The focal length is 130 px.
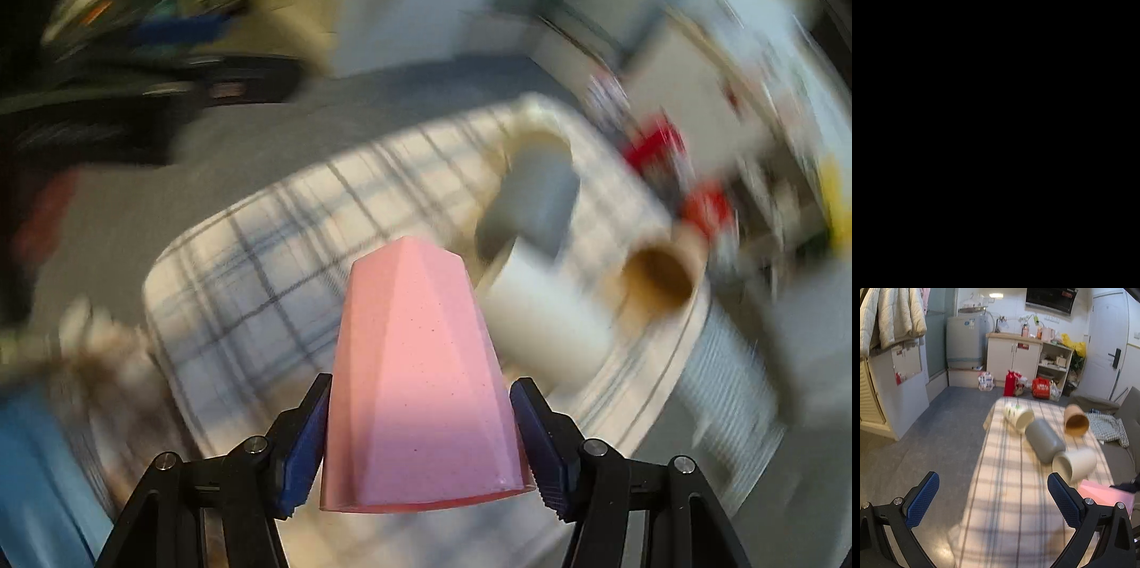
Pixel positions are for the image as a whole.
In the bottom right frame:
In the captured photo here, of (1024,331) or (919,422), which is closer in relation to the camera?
(919,422)

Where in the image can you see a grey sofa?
(1138, 426)

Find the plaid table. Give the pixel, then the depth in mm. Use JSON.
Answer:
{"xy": [1011, 482], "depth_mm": 262}

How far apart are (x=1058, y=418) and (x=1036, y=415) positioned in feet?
0.30

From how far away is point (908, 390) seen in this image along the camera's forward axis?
970 millimetres

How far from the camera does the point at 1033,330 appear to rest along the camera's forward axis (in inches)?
63.06

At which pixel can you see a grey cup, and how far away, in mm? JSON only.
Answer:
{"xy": [1044, 441], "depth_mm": 287}

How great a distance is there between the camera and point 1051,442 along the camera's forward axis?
27.9 centimetres

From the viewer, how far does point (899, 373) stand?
2.603 ft

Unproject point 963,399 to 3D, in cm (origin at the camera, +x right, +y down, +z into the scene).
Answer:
(-44.6, -35.8, 156.5)

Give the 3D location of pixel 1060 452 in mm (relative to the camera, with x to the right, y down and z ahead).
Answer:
(133, 52, 267)

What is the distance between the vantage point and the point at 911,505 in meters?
0.06

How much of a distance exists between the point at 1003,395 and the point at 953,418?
2.499 ft

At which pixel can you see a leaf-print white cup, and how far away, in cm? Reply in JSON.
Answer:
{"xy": [1018, 417], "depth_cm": 34.7}

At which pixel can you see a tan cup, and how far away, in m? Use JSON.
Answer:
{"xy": [1076, 420], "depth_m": 0.437}

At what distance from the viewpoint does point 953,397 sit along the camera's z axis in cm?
158.1

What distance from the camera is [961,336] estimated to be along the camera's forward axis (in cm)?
137.5

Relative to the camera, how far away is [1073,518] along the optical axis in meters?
0.06

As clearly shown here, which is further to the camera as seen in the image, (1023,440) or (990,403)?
(990,403)

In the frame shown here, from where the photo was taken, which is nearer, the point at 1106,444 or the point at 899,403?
the point at 1106,444

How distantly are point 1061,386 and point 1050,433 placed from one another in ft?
6.33

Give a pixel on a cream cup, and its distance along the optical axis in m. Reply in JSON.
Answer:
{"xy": [1075, 464], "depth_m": 0.229}

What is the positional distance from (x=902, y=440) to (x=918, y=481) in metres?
0.48
